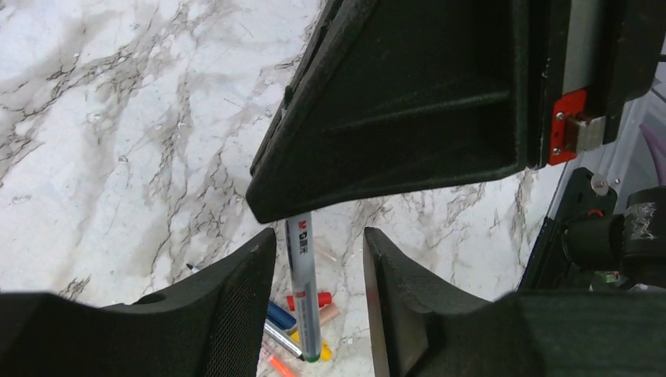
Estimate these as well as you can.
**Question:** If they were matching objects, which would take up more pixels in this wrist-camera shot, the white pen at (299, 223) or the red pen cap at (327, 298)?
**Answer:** the white pen

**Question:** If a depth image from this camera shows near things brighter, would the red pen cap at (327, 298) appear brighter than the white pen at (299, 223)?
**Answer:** no

